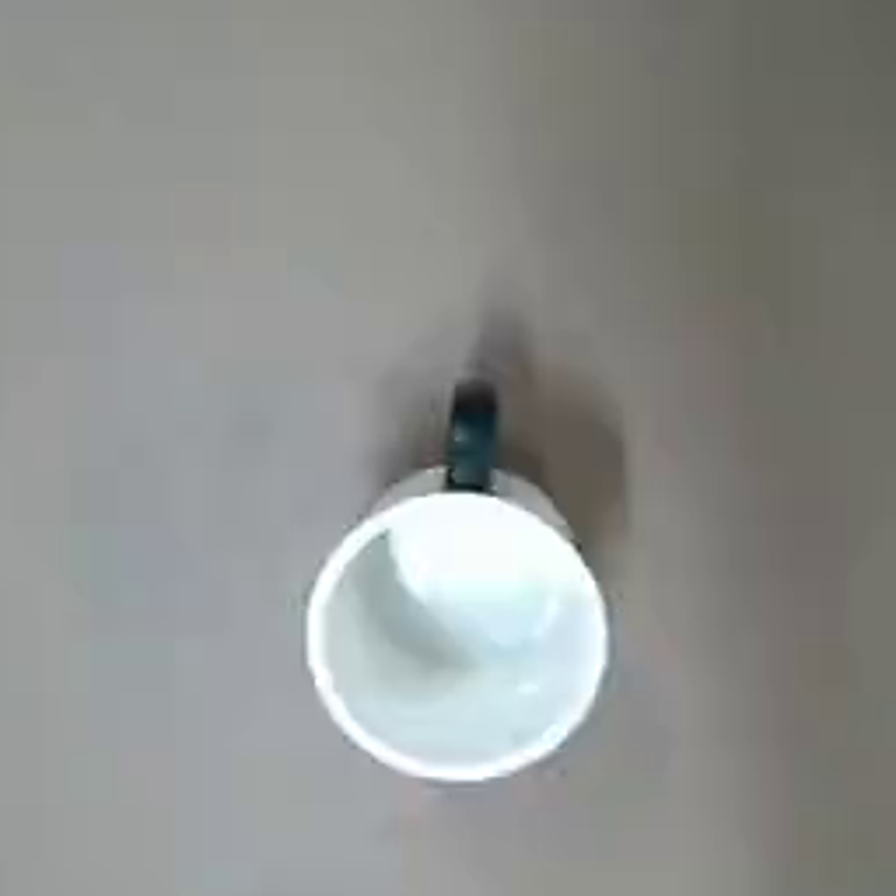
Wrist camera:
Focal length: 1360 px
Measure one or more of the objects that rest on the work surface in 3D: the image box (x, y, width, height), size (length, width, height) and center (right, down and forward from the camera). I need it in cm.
white mug: [304, 385, 305, 399], [11.6, 9.8, 7.8], [1.0, 5.4, 47.4] cm

